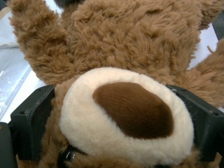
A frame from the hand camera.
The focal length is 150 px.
Query: In the real world, how wide is the cream muzzle at pixel (x=126, y=115)? (in millimeters) Roughly is fine. Reply in plain English.
Result: 60 millimetres, roughly.
Query: please estimate depth for the cream muzzle at pixel (x=126, y=115)
(in millimeters) Roughly is fine. Reply in plain English.
Result: The camera is 65 millimetres from the cream muzzle at pixel (x=126, y=115).
